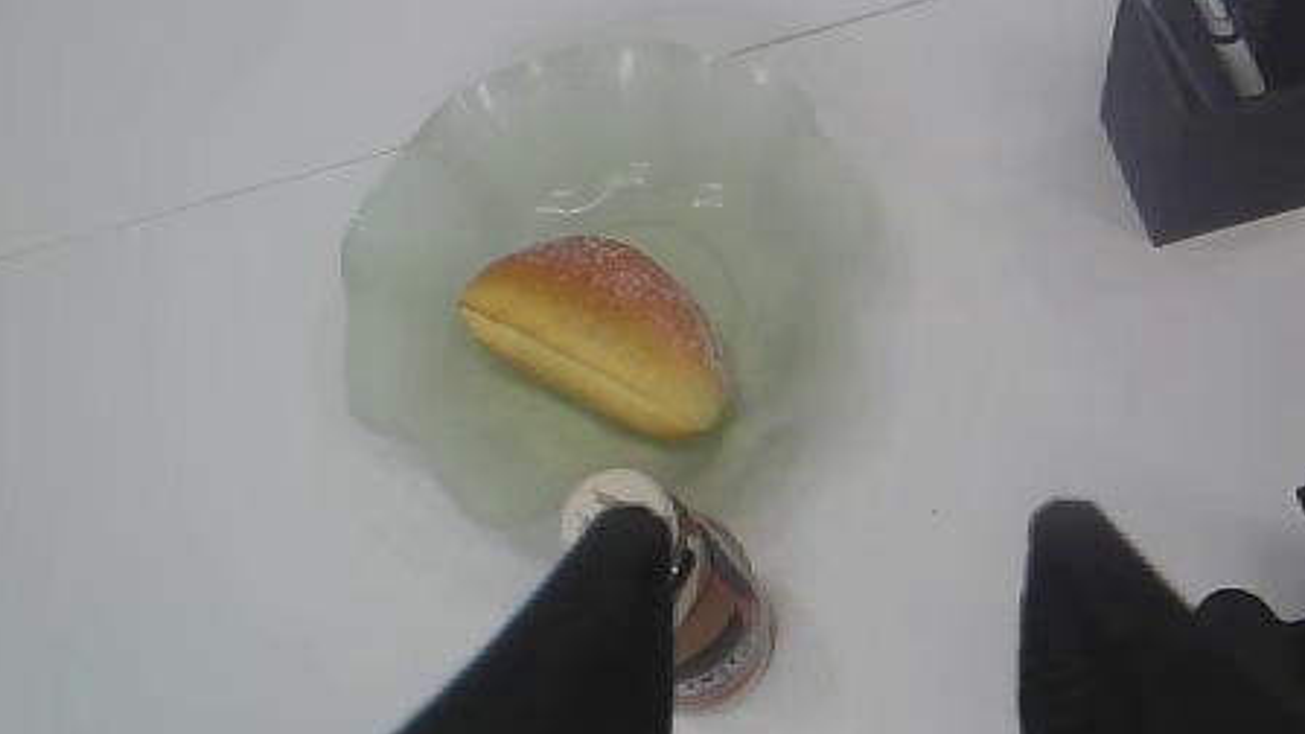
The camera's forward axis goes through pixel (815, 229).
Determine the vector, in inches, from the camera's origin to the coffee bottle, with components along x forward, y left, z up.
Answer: 18.1, 1.3, -5.0
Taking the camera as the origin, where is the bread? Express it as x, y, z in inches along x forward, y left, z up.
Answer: 21.6, 3.3, -1.7
